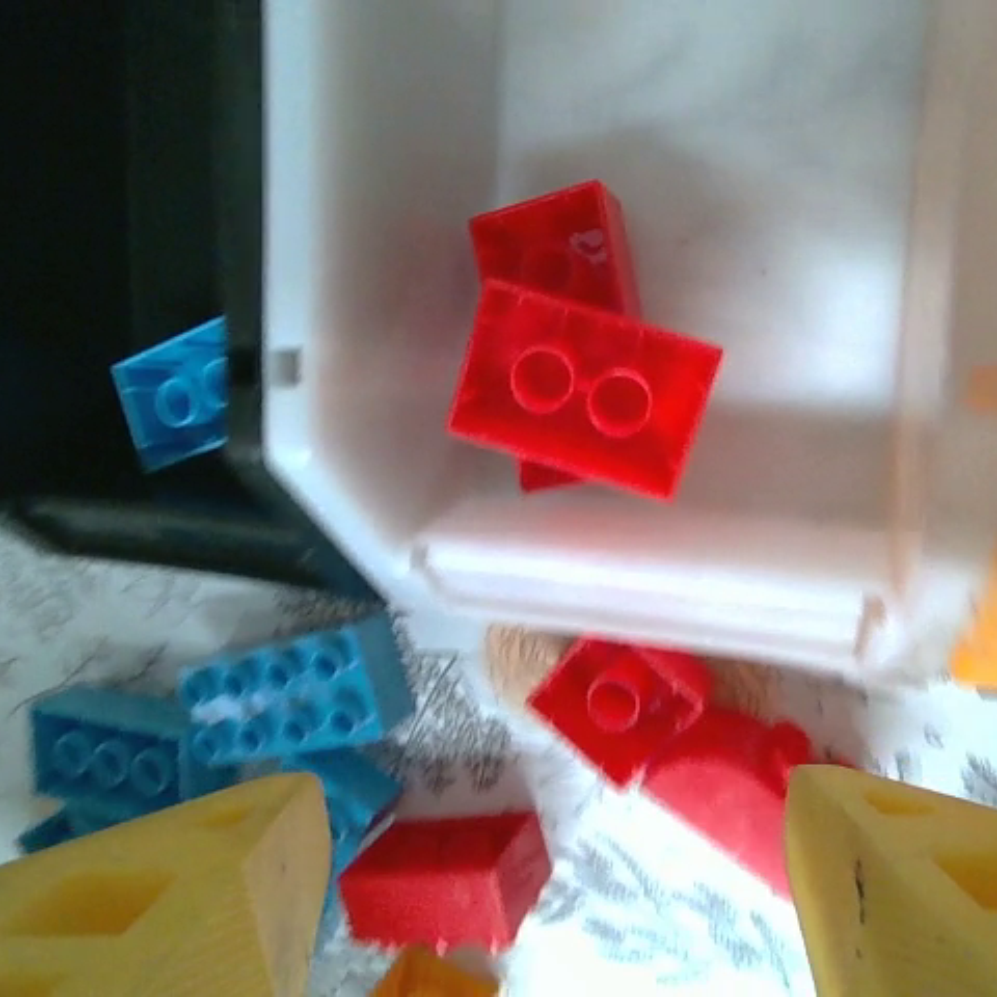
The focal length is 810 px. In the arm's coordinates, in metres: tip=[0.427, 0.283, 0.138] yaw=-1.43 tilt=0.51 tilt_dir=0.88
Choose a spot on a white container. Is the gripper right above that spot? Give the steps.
White container: at (707, 580)
Going straight down, the gripper lands at: (687, 641)
Offset right in the picture ≈ 0.006 m
Offset up in the picture ≈ 0.014 m
Picture right, in the arm's axes = (cos(yaw), sin(yaw)) = (cos(-1.43), sin(-1.43)) = (0.140, -0.990)
Picture up, in the arm's axes = (-sin(yaw), cos(yaw)) = (0.990, 0.140)
Move = offset right · picture right + offset up · picture up = 0.006 · (0.140, -0.990) + 0.014 · (0.990, 0.140) = (0.015, -0.004) m
New position = tip + move = (0.427, 0.283) + (0.015, -0.004) = (0.442, 0.279) m
Length of the move = √(0.015² + (-0.004)²) = 0.016 m
Lined up (within 0.02 m)? 0.016 < 0.02, so yes
